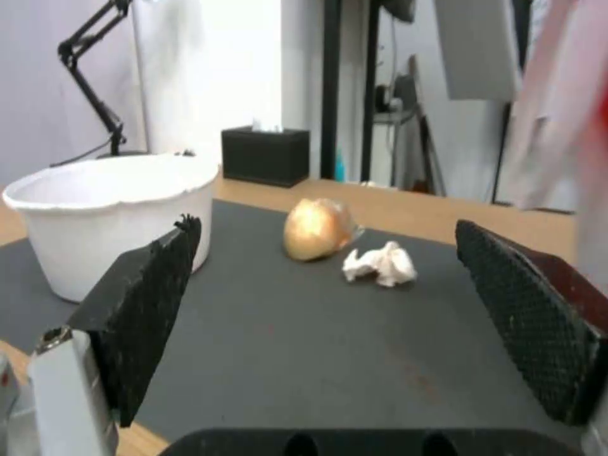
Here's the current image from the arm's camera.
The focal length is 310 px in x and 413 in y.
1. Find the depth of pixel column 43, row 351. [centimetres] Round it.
Roughly 7 centimetres from the viewpoint.
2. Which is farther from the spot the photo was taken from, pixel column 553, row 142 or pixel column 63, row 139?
Pixel column 63, row 139 is further.
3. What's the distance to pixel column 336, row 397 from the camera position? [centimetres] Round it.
Close to 25 centimetres.
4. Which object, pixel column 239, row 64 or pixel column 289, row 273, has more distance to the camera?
Pixel column 239, row 64 is farther.
